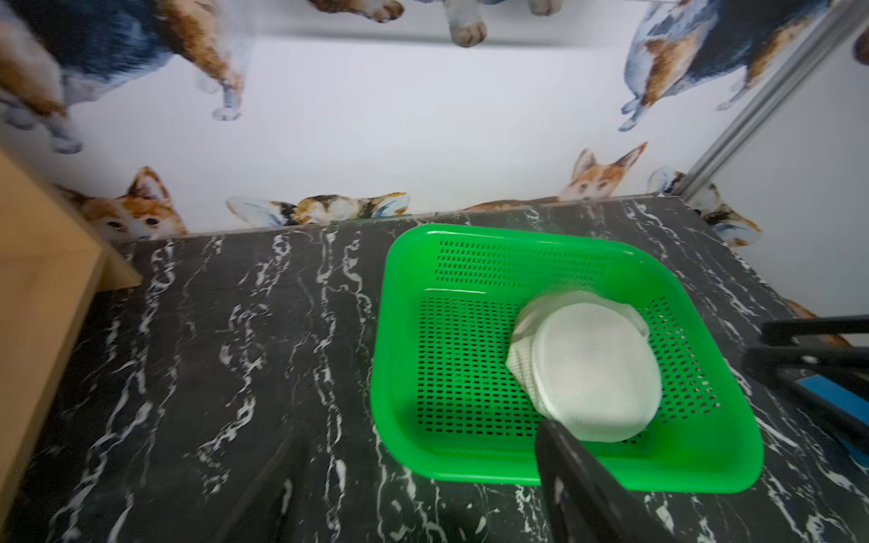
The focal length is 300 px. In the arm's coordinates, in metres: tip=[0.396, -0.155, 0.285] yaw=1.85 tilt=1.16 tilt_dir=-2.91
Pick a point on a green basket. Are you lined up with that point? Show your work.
Green basket: at (456, 419)
Spot straight below the gripper: (390, 503)
Gap right in the picture ≈ 0.071 m
Gap up in the picture ≈ 0.074 m
Picture right, in the arm's axes = (cos(yaw), sin(yaw)) = (cos(1.85), sin(1.85)) = (-0.276, 0.961)
Picture up, in the arm's axes = (-sin(yaw), cos(yaw)) = (-0.961, -0.276)
Move = gap right × picture right + gap up × picture up = 0.071 × (-0.276, 0.961) + 0.074 × (-0.961, -0.276) = (-0.091, 0.048) m
Goal = tip + move = (0.396, -0.155) + (-0.091, 0.048) = (0.305, -0.107) m
Distance to move = √((-0.091)² + 0.048²) = 0.103 m
Lined up (within 0.02 m)? 0.103 ≥ 0.02, so no
